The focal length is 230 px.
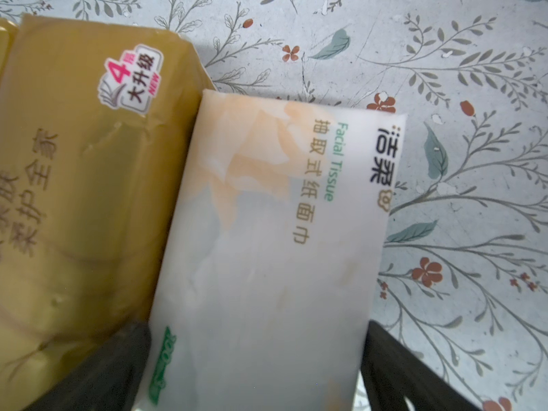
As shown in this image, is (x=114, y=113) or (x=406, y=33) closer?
(x=114, y=113)

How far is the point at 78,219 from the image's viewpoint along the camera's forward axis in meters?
0.074

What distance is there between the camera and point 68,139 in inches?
3.03

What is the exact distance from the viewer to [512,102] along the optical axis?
0.141m

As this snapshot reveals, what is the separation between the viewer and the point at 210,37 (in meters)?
0.160

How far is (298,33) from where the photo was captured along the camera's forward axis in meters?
0.155

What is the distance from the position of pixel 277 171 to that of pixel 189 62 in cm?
5.5

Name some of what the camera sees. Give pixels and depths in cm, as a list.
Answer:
- desk (478,178): 13.8 cm
- soft white tissue pack (265,220): 9.0 cm

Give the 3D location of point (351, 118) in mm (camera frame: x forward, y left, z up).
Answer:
(93, -30, 32)

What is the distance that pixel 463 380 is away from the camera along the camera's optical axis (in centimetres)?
12.9

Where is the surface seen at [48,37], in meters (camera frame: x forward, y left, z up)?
(0.087, 0.092, 0.064)

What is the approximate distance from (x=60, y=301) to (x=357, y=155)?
0.376 ft

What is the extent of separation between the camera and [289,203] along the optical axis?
0.297ft

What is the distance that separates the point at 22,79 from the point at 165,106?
0.059 m

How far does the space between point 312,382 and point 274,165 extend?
0.076 meters

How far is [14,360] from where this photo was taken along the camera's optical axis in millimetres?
69

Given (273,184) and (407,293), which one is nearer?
(273,184)
